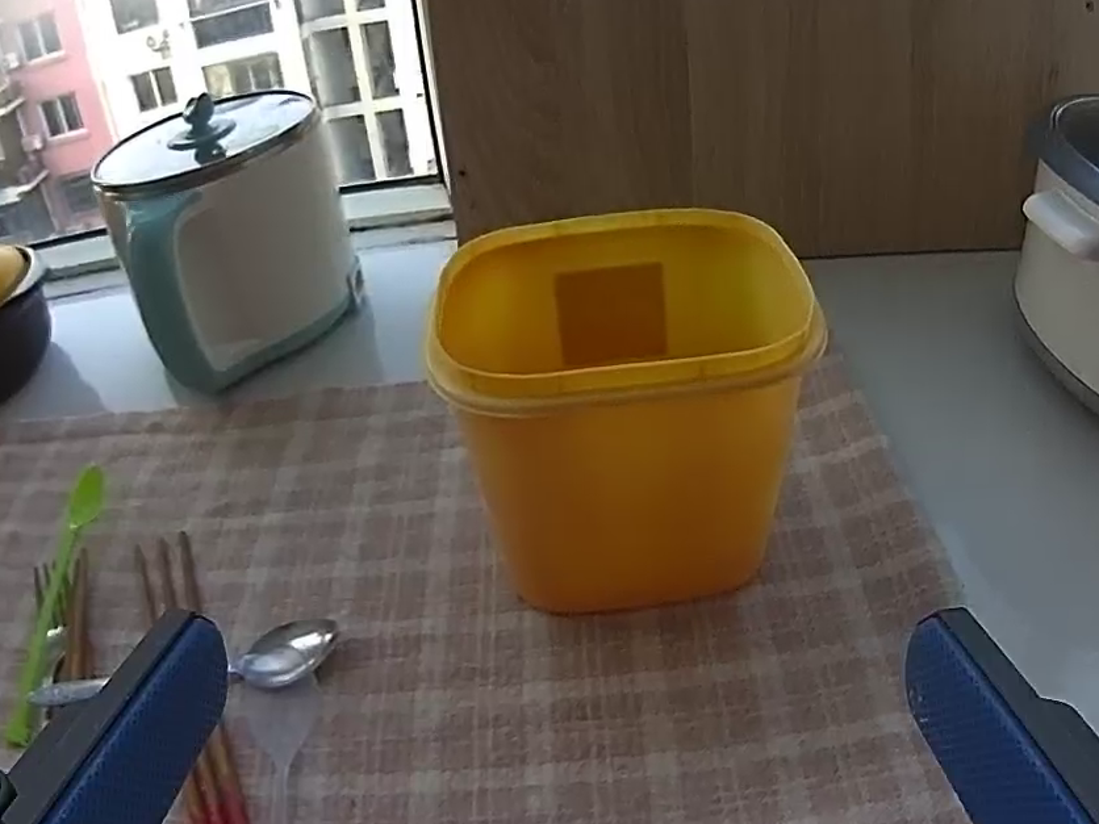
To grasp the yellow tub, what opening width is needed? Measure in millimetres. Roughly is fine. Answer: 118 millimetres
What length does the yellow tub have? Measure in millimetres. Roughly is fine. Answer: 169 millimetres
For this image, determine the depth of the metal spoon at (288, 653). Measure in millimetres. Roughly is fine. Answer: 324 millimetres
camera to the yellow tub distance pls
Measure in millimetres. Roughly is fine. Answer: 375 millimetres
